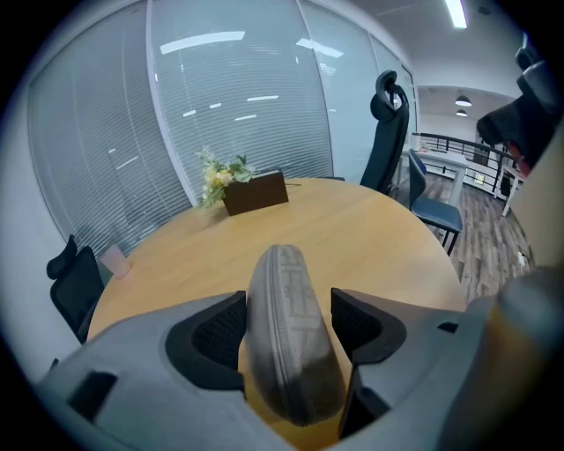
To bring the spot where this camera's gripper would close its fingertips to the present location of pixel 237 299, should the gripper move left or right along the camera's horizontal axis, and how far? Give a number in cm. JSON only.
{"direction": "left", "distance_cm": 3.8}

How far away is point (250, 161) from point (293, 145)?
1.026ft

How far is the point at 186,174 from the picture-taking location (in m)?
0.606

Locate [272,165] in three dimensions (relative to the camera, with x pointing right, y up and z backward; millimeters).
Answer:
(-85, 397, -821)

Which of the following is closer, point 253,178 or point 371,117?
point 253,178

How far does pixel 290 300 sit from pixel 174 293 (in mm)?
249

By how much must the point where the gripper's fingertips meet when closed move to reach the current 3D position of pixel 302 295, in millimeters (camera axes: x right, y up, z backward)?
(3, 8, 29)

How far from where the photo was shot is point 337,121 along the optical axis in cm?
88.7

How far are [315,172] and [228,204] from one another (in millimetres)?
814

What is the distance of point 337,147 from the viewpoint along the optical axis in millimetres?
988

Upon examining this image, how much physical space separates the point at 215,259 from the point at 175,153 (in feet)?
2.243

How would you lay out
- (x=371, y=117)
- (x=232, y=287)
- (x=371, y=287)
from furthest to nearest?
(x=371, y=117) → (x=232, y=287) → (x=371, y=287)

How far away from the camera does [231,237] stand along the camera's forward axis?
12.08 inches

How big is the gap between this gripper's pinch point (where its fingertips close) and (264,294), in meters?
0.034

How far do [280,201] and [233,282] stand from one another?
0.913 ft

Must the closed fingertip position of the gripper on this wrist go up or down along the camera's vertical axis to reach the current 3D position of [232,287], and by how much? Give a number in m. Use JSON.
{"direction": "down", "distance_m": 0.042}

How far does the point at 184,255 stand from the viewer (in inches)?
11.04

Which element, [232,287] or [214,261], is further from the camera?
[214,261]

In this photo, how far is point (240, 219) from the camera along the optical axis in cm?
37.8

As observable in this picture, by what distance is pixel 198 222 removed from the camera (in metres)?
0.441

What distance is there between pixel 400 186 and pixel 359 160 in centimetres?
162.8

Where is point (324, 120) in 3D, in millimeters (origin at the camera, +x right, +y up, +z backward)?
(296, 808, -839)

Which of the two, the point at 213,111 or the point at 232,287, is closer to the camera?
the point at 232,287

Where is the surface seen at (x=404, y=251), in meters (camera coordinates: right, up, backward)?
(0.188, -0.041, -0.169)

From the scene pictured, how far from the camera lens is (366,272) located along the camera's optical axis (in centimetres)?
16.2

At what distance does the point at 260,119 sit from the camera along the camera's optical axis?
0.663 metres

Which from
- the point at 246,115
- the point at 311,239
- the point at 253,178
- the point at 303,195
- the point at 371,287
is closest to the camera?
the point at 371,287
